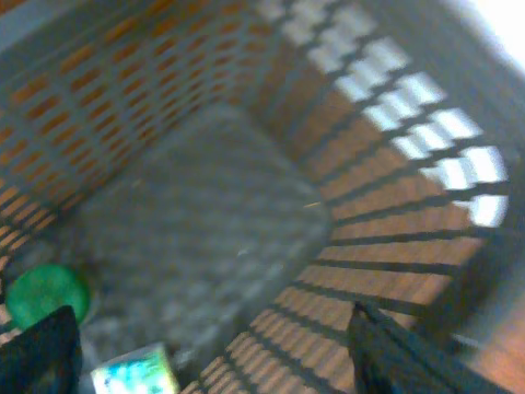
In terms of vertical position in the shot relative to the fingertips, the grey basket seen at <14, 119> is further up.
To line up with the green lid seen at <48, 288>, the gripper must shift left.
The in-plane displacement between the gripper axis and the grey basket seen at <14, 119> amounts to 130 mm left and 17 mm up.
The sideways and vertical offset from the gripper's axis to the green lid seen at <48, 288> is 149 mm left and 139 mm down.
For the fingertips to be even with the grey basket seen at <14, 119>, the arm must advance 156 mm.
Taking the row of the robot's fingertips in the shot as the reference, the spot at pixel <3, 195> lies above it.
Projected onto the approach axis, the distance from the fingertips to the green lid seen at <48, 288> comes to 176 mm.
